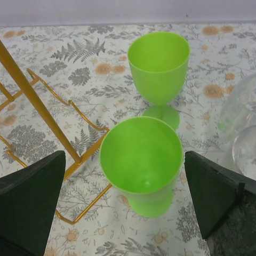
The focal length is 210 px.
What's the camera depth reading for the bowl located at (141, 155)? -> Depth: 274 millimetres.
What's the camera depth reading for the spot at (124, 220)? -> Depth: 329 millimetres.
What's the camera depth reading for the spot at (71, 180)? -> Depth: 377 millimetres.
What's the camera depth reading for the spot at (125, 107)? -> Depth: 446 millimetres.
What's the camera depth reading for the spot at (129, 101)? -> Depth: 453 millimetres.
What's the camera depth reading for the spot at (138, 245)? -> Depth: 308 millimetres.
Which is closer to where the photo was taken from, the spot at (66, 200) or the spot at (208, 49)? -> The spot at (66, 200) is closer.
